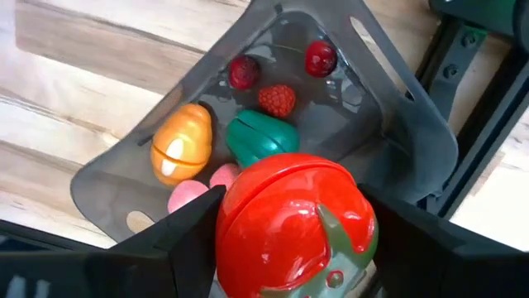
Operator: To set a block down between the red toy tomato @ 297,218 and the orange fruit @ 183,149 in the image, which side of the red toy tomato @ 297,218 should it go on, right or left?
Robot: Left
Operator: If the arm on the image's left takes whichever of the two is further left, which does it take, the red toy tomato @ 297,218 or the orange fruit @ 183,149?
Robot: The orange fruit
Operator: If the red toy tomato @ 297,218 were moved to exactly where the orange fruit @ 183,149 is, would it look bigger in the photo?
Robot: No
